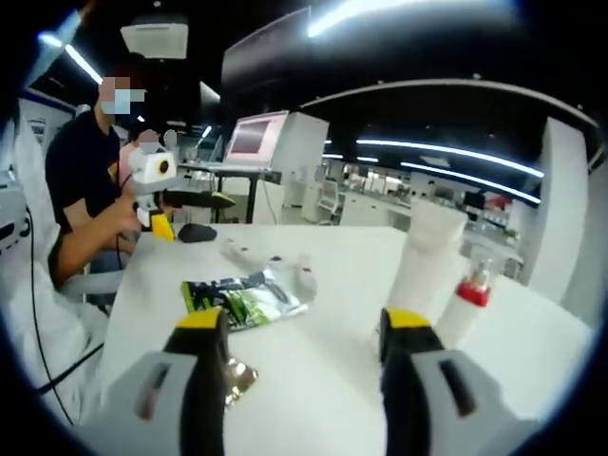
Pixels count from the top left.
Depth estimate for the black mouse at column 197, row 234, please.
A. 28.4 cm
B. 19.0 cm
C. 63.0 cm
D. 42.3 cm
D. 42.3 cm
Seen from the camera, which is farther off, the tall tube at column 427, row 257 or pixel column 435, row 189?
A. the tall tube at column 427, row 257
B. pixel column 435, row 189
B. pixel column 435, row 189
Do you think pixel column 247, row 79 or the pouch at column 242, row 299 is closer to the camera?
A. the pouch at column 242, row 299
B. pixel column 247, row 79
A. the pouch at column 242, row 299
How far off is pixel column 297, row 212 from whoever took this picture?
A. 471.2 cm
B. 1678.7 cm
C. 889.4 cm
A. 471.2 cm
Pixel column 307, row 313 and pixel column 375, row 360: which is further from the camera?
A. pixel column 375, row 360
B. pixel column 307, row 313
B. pixel column 307, row 313
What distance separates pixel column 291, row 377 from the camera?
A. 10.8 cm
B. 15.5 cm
B. 15.5 cm
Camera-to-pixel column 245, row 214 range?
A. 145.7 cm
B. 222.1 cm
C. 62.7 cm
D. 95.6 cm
B. 222.1 cm
